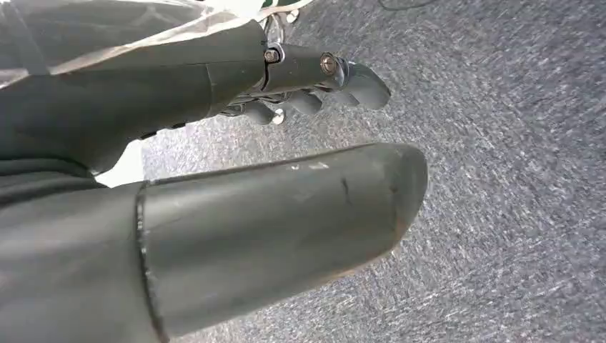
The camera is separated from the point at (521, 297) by 18.2 inches.
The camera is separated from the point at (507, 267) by 18.8 inches.
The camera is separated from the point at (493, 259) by 19.4 inches.
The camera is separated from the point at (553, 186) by 17.8 inches.
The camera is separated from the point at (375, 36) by 27.5 inches.
